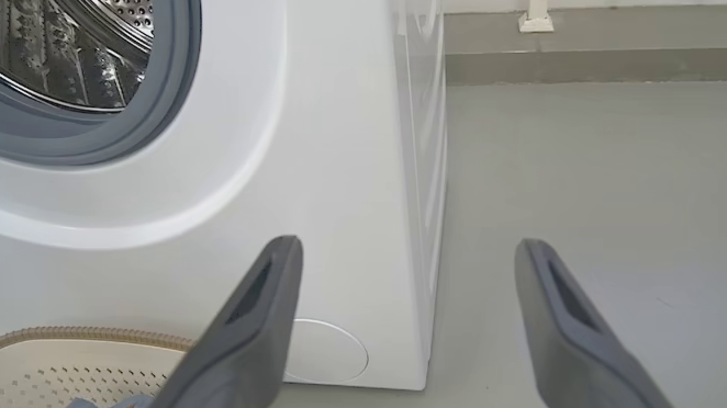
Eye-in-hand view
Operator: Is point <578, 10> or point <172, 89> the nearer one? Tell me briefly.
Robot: Point <172, 89> is the nearer one.
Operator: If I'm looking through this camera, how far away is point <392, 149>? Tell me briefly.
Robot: About 368 mm.
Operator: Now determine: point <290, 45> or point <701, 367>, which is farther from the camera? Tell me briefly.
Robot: Point <701, 367> is further.
